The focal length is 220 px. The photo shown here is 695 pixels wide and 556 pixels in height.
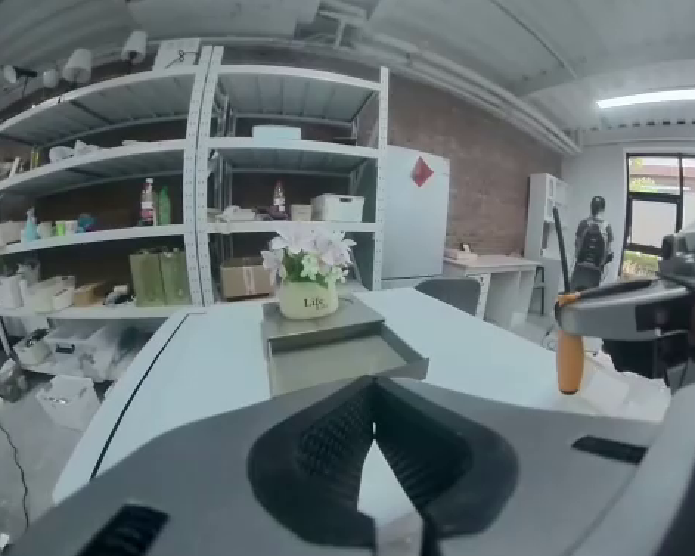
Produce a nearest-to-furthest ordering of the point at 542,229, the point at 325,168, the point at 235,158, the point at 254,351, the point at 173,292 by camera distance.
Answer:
the point at 254,351, the point at 173,292, the point at 235,158, the point at 325,168, the point at 542,229

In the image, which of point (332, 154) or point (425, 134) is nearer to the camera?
point (332, 154)

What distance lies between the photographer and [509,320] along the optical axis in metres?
2.051

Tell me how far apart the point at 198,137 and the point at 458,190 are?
2308 millimetres

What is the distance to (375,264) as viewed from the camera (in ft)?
4.262

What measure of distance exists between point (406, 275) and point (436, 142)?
4.953 ft

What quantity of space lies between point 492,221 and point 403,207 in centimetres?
176.3

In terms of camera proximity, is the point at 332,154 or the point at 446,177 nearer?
the point at 332,154

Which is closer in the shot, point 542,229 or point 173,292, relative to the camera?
point 173,292

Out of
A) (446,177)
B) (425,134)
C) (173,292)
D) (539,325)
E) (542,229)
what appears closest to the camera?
(173,292)

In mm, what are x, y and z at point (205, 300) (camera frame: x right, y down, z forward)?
(-753, 120, 1088)

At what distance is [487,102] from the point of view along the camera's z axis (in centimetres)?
177.9

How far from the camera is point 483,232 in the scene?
7.726 ft

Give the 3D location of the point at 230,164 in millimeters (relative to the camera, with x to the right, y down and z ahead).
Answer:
(-805, -765, 1336)

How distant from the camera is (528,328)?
6.655 ft

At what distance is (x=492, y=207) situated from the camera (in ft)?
7.565

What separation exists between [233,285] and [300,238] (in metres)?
0.886

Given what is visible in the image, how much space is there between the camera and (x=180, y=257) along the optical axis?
40.86 inches

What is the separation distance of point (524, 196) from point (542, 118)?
1079 mm

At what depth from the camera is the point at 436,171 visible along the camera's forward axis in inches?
52.02

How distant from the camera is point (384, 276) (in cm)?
142.9

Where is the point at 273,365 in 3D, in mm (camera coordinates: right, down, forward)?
(-128, 150, 364)

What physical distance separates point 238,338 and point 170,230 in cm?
87.9
